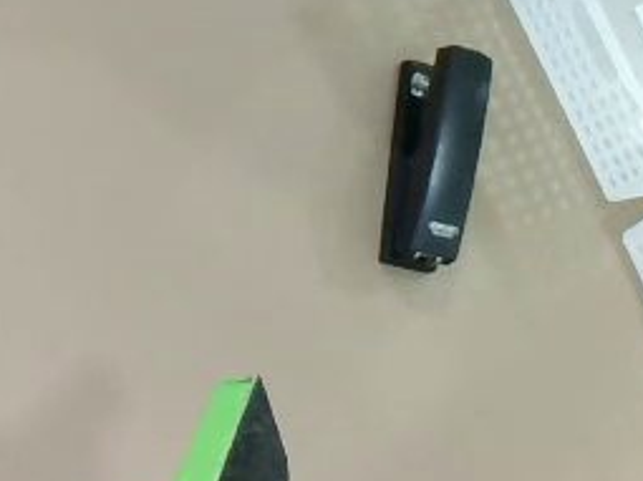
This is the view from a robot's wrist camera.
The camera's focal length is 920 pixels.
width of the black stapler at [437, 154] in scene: 4.8 centimeters.
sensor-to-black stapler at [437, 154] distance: 46.1 centimeters.
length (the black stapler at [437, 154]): 11.6 centimeters.
